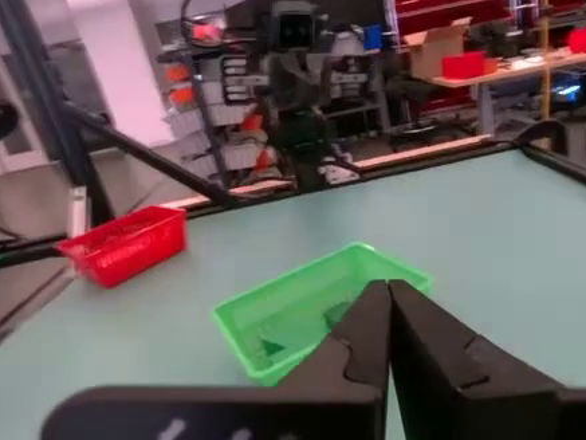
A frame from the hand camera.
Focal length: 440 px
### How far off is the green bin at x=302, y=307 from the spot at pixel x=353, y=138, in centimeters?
About 383.1 cm.

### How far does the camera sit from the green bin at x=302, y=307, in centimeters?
38.4 cm.

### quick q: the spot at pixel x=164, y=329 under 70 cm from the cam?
Yes.

